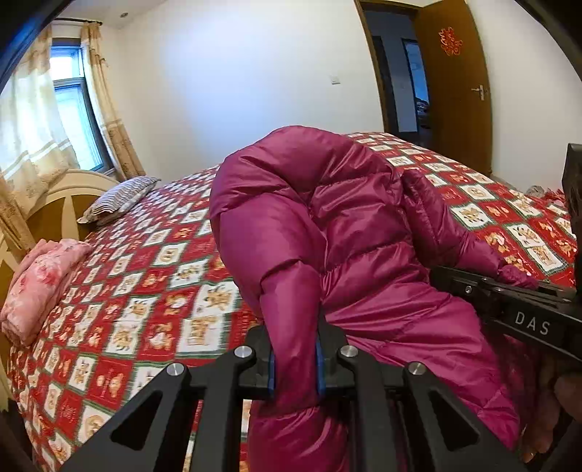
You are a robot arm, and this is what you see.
So how far away from us is the point at (359, 106) in this picture? Reply in plain English. Looks like 1799 millimetres.
which one is more distant the point at (422, 246) or the point at (297, 435)
Reply in plain English. The point at (422, 246) is further away.
From where this photo was taken, how far away is the point at (224, 178)? Reply in plain English. About 152 millimetres.
between the point at (410, 314) and the point at (263, 334) which is further from camera
Reply in plain English. The point at (410, 314) is further.
I want to know how far the point at (171, 170) is from the camera. Reply in plain English. Depth: 1920 millimetres.
